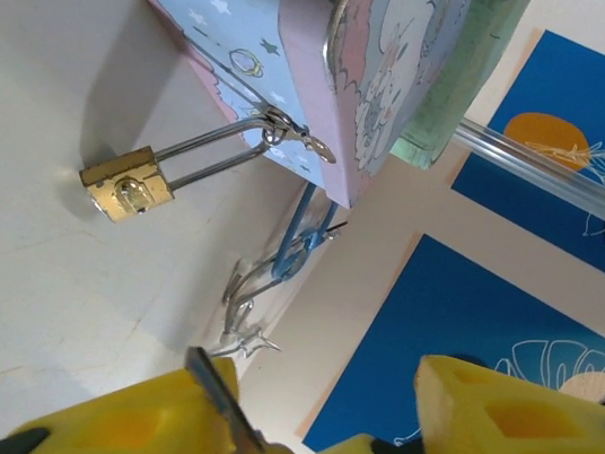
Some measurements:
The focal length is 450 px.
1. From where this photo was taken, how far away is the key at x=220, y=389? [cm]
roughly 7.9 cm
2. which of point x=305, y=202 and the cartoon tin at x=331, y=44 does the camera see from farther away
point x=305, y=202
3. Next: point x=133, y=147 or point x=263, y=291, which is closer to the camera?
point x=133, y=147
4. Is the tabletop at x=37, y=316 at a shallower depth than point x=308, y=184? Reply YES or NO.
YES
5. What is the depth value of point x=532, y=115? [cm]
roughly 77.2 cm
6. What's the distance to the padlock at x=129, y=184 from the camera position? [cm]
roughly 16.0 cm
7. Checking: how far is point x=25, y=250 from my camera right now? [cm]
roughly 15.7 cm
